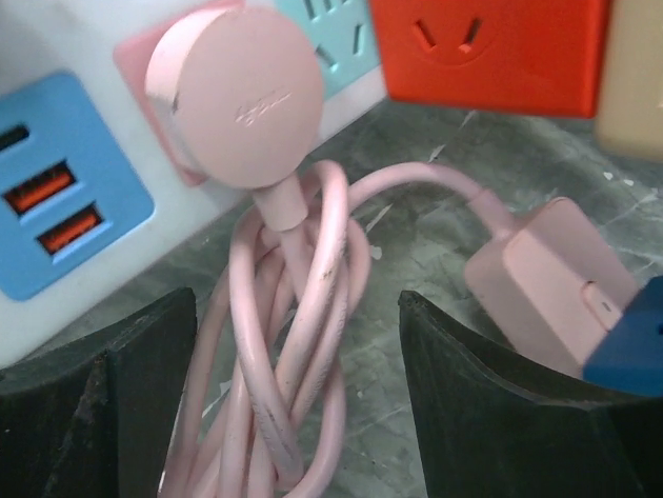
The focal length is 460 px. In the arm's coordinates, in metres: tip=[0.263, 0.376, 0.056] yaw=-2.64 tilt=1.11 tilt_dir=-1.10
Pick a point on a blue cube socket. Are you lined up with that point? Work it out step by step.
Blue cube socket: pixel (18, 176)
Going straight down, the gripper lands at: (295, 300)
Offset right in the image: about -0.052 m
Offset up in the image: about 0.014 m
Image right, in the arm's axes = (cos(yaw), sin(yaw)) = (cos(-2.64), sin(-2.64)) = (-0.877, -0.481)
Image up, in the arm's axes = (-sin(yaw), cos(yaw)) = (0.481, -0.877)
Move = offset right * image right + offset up * image up = -0.052 * (-0.877, -0.481) + 0.014 * (0.481, -0.877) = (0.052, 0.013) m
Target = tip + move = (0.263, 0.376) + (0.052, 0.013) = (0.315, 0.389) m
Length of the move = sqrt(0.052^2 + 0.013^2) = 0.054 m
Lined up (within 0.02 m)? 0.054 >= 0.02, so no
